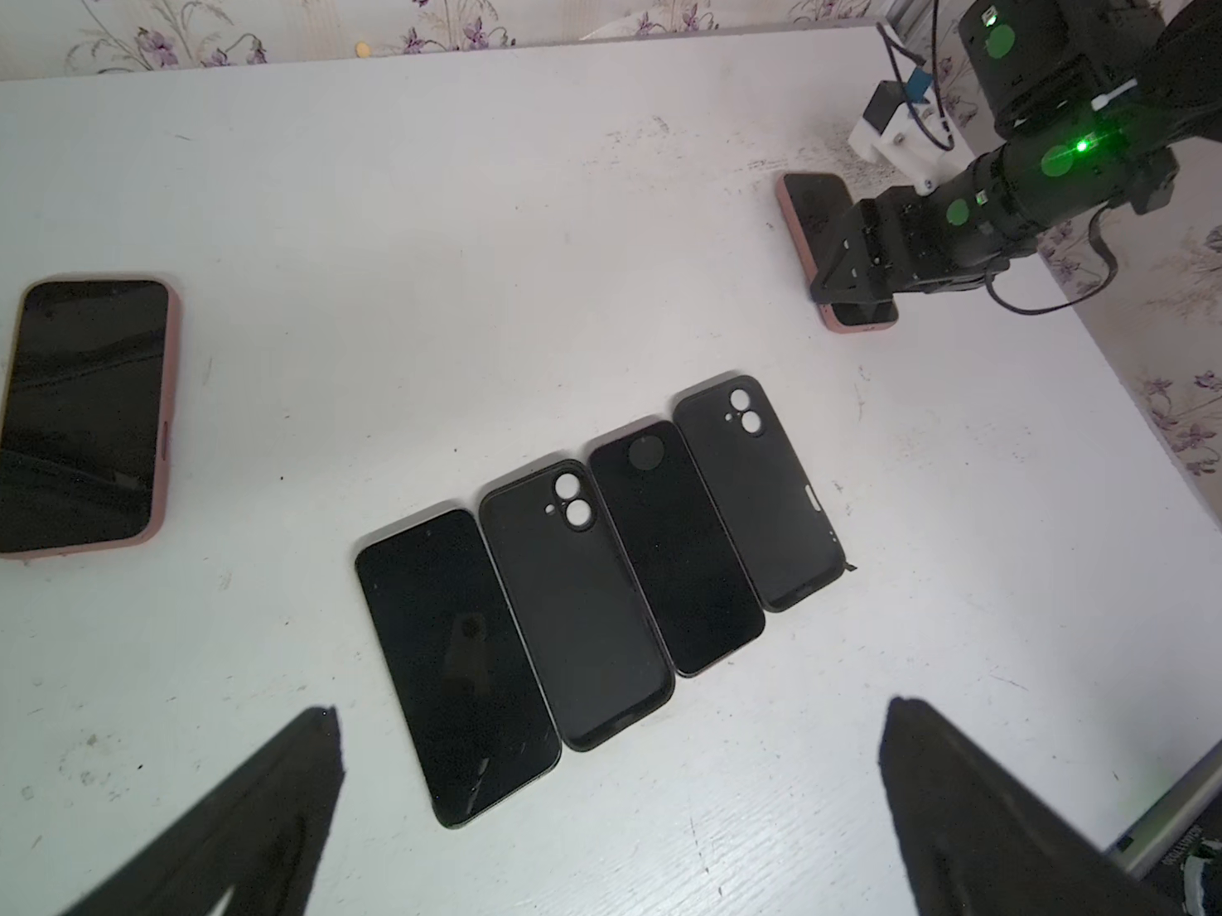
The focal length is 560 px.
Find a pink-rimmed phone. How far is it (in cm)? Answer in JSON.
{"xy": [77, 491], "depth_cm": 29.3}
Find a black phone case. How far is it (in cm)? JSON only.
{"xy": [784, 539], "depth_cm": 38.9}
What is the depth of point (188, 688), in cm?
28.4
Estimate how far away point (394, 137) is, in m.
0.430
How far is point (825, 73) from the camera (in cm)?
59.2
